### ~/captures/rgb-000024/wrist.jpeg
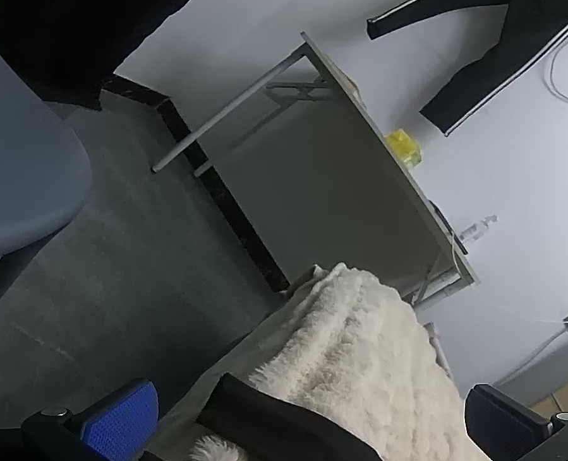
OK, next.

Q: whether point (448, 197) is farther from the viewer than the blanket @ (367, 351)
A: yes
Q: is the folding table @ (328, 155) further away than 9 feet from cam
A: no
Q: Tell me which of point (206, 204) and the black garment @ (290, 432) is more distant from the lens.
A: point (206, 204)
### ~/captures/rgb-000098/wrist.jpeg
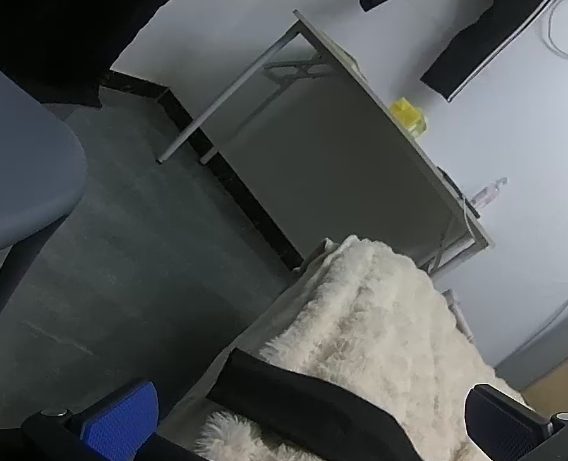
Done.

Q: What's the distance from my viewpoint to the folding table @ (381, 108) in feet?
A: 4.7
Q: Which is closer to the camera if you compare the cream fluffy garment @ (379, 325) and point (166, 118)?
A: cream fluffy garment @ (379, 325)
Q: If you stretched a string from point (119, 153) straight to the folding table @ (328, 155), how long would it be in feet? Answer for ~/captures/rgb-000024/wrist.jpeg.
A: 2.7
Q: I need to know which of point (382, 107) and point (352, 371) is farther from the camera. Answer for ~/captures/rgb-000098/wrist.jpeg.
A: point (382, 107)
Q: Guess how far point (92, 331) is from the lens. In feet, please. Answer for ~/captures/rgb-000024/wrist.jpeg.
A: 3.2
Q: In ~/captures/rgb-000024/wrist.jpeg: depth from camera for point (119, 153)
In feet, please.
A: 5.2
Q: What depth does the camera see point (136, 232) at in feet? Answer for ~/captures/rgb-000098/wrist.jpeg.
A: 4.3
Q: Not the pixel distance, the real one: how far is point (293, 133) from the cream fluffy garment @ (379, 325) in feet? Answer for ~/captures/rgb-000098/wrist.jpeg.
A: 4.9
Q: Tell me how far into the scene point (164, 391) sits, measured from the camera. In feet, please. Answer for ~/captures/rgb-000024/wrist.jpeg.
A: 3.4
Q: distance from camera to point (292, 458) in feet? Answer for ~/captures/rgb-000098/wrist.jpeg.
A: 1.0
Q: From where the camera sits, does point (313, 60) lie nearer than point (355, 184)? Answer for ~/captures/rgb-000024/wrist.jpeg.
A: yes
